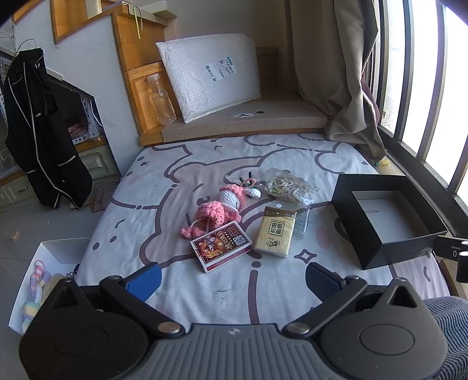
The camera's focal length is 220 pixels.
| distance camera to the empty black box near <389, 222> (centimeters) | 36 |
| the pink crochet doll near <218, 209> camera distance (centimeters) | 36 |
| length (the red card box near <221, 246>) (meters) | 0.09 |
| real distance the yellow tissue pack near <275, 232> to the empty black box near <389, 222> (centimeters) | 26 |
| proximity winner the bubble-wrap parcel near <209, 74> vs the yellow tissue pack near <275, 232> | yellow tissue pack |
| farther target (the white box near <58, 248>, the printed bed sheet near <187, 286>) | white box |
